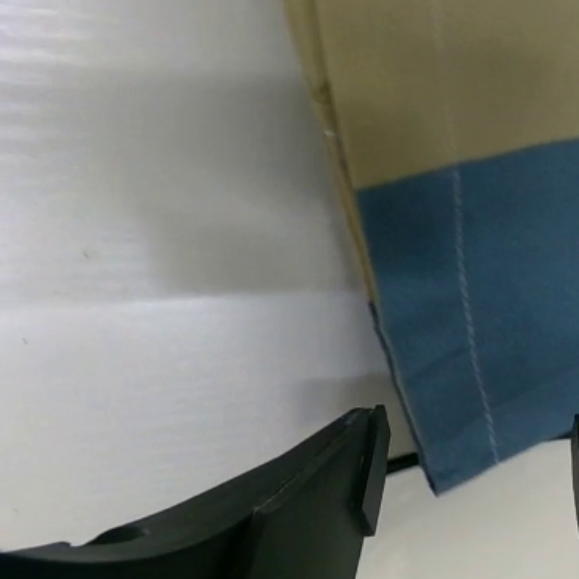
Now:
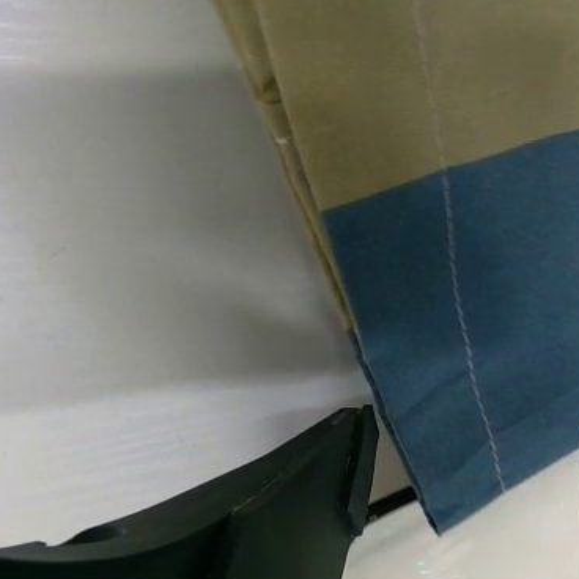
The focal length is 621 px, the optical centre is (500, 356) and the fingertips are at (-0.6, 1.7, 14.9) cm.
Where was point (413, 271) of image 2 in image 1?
[426, 251]
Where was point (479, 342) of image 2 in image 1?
[479, 322]
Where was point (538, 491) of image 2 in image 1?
[531, 472]
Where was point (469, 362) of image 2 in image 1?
[470, 340]
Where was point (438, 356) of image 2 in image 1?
[444, 330]
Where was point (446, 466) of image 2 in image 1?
[446, 431]
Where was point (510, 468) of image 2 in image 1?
[504, 441]
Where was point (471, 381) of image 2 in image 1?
[472, 357]
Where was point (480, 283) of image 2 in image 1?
[482, 269]
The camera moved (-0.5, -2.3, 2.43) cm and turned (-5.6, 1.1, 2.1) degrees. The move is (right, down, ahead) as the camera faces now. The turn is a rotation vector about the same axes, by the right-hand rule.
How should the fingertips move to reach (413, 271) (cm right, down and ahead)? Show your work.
In image 1: (426, 251)
Lens distortion: small
Corrected for the turn = (426, 251) rotated by (5.6, -1.1, -2.1) degrees = (407, 190)
Parallax in y = 190 − 271 = -81 px
Pixels from centre = 190 − 356 = -166 px
Depth = (focal length × move down − pixels from centre × move ahead) / parallax = (621 × (-2.3) − (-166) × 2.43) / (-81) = (-1428.3 − (-403.38)) / (-81) = -1024.92 / (-81) = 12.7 cm
Right of the camera = (x − centre x) × depth / focal length = (413 − 500) × 12.7 / 621 = -1.8 cm
Down from the camera = (y − centre y) × depth / focal length = (271 − 356) × 12.7 / 621 = -1.7 cm
Offset = (right, down, depth) − fingertips = (-1.8, -1.7, 12.7) − (-0.6, 1.7, 14.9) = (-1.2, -3.4, -2.2) cm
If I closed now, would that point be between the fingertips? no
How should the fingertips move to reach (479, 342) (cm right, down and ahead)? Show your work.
In image 1: (479, 322)
Lens distortion: small
Corrected for the turn = (479, 322) rotated by (5.6, -1.1, -2.1) degrees = (464, 262)
Parallax in y = 262 − 342 = -80 px
Pixels from centre = 262 − 356 = -94 px
Depth = (focal length × move down − pixels from centre × move ahead) / parallax = (621 × (-2.3) − (-94) × 2.43) / (-80) = (-1428.3 − (-228.42)) / (-80) = -1199.88 / (-80) = 15.0 cm
Right of the camera = (x − centre x) × depth / focal length = (479 − 500) × 15.0 / 621 = -0.5 cm
Down from the camera = (y − centre y) × depth / focal length = (342 − 356) × 15.0 / 621 = -0.3 cm
Offset = (right, down, depth) − fingertips = (-0.5, -0.3, 15.0) − (-0.6, 1.7, 14.9) = (0.1, -2.0, 0.1) cm
If I closed now, would that point be between the fingertips? no
